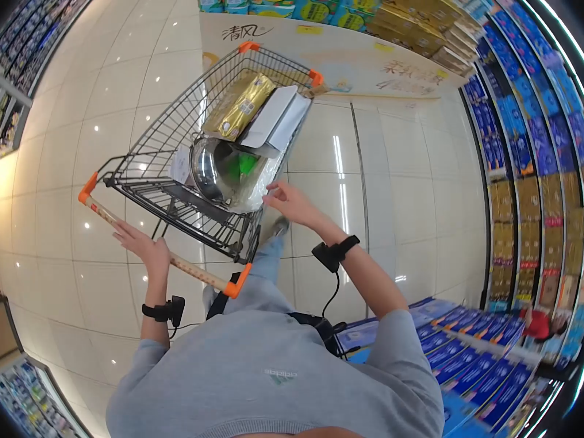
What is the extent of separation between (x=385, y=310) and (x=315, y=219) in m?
0.233

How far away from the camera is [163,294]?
0.399 metres

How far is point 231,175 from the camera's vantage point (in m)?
0.954

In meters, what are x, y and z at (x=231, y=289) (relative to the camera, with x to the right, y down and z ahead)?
(-0.135, 0.160, 0.476)

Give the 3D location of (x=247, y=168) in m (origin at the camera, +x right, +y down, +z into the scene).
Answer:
(-0.200, -0.225, 0.971)

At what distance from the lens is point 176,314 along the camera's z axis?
42.5 cm

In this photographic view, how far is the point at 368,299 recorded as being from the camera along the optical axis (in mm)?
415

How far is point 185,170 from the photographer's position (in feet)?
2.754

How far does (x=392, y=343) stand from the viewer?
32.0 cm

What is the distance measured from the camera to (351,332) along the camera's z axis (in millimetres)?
1498

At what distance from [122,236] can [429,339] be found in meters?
1.725

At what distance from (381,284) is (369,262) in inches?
2.00

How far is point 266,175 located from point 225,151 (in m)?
0.292

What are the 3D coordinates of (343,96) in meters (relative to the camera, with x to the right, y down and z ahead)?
(0.448, -1.041, 1.675)

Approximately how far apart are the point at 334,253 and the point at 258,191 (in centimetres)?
38.2

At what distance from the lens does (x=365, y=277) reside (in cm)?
40.6

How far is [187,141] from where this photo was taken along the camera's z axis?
843 millimetres

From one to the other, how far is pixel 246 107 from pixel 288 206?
20.81 inches
